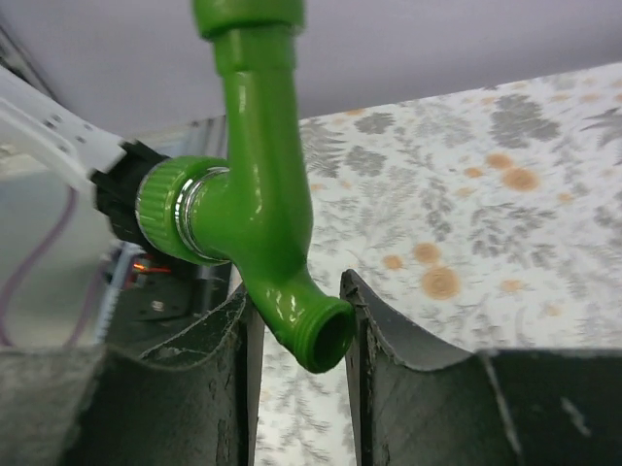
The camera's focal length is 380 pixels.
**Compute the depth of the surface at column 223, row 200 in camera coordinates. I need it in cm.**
about 10.8 centimetres

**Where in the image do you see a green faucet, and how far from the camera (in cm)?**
column 261, row 208, 9.5 centimetres

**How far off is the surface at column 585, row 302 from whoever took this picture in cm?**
about 35.1 centimetres

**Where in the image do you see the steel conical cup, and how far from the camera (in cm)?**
not visible

